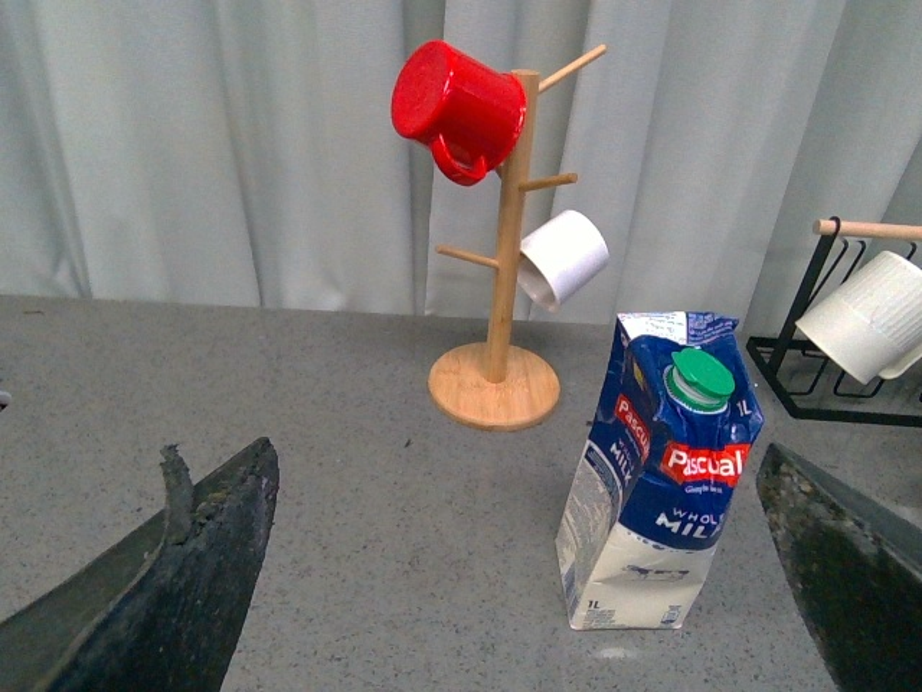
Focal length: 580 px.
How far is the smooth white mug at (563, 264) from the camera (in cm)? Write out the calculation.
Physical span ≈ 6.5 cm
Endpoints: (534, 230), (582, 286)
Apparent span = sqrt((582 - 534)^2 + (286 - 230)^2) = 74 px
Depth = focal length * physical span / apparent span = 580 * 6.5 / 74 = 50.9 cm
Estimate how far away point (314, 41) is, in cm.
53.4
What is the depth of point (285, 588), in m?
0.385
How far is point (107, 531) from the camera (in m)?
0.413
